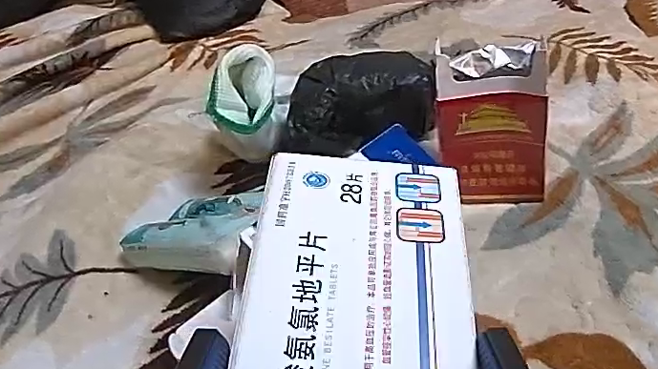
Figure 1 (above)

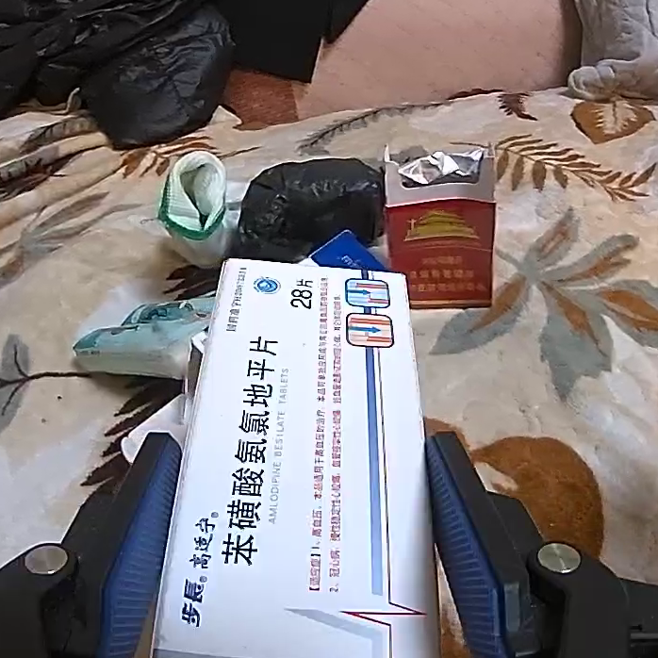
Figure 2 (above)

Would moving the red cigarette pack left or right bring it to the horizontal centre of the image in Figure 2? left
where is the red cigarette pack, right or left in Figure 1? right
